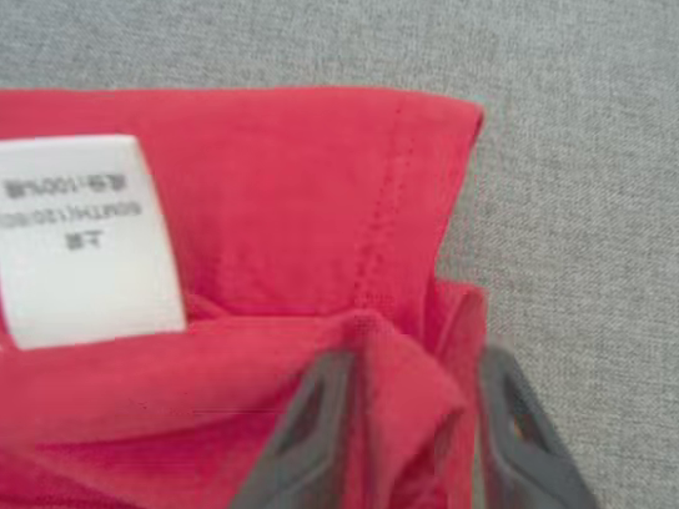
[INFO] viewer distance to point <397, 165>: 131 millimetres.
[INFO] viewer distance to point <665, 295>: 143 millimetres.
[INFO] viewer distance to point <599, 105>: 168 millimetres.
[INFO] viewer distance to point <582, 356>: 136 millimetres.
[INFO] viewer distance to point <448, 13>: 183 millimetres.
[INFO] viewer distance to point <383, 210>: 129 millimetres.
